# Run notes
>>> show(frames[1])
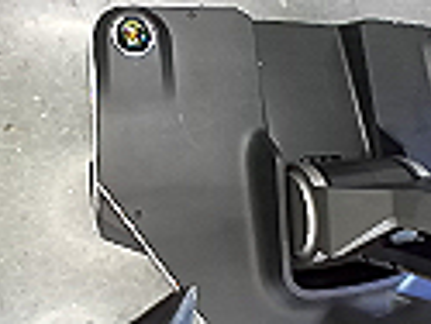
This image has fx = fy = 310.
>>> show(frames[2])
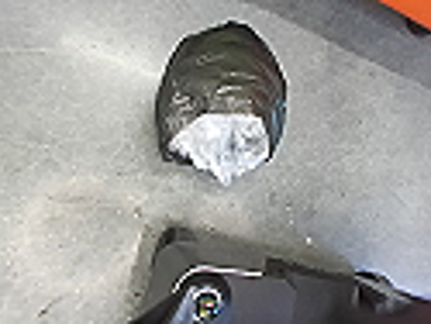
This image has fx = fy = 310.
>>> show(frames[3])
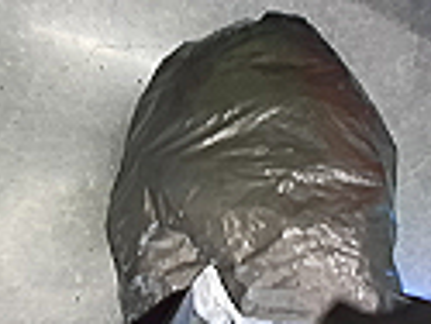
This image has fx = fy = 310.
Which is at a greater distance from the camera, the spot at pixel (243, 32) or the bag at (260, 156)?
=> The spot at pixel (243, 32).
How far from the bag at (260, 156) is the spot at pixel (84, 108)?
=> 26.6 cm.
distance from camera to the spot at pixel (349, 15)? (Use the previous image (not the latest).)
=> 97.8 cm.
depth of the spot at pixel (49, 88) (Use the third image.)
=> 37.7 cm.
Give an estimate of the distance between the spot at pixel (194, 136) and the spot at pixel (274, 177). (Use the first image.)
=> 12.1 cm.
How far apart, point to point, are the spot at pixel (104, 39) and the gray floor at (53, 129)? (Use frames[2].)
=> 24.4 cm.
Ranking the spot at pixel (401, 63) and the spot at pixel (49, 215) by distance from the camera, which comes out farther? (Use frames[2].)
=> The spot at pixel (401, 63).
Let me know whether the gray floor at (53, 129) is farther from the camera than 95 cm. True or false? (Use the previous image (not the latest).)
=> False.
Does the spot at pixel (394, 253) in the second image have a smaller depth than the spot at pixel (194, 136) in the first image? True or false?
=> False.
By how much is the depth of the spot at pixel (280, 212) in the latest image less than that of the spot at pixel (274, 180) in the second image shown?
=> 69.7 cm.
